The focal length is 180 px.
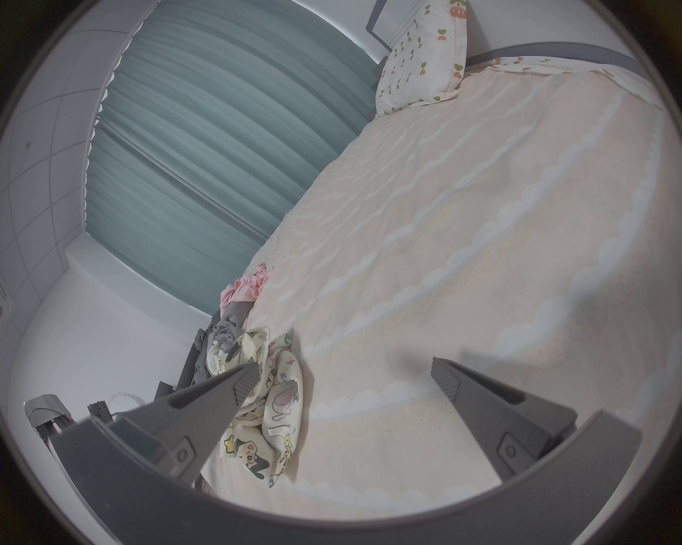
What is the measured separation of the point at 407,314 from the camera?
5.80 inches

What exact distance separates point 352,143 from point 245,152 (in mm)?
879

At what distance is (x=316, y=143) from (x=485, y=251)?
1.482m

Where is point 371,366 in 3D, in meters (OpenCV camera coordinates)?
(0.026, 0.079, 0.146)

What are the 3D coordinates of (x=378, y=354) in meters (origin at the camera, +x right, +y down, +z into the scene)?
(0.032, 0.069, 0.147)

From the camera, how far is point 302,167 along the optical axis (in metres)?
1.310

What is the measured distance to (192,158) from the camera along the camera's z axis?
1.110 metres

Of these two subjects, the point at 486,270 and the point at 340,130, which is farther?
the point at 340,130

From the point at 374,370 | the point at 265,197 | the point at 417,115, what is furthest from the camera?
the point at 265,197

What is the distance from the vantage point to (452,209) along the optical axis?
159mm

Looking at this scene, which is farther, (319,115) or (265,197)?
(265,197)

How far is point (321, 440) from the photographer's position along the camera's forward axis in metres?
0.134

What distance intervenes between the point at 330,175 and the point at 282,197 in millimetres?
830

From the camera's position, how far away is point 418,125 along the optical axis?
0.339 m

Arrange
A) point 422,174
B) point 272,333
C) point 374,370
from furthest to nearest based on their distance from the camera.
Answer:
point 272,333
point 422,174
point 374,370

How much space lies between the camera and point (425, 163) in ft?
0.778

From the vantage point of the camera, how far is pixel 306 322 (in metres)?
0.260

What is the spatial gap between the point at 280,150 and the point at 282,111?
29.4 centimetres

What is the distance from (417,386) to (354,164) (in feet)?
2.047

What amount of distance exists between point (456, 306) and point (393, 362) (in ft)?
0.210

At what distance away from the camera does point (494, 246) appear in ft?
0.366

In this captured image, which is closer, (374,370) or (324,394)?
(374,370)

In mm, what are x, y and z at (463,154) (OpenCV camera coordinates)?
(155, -150, 181)
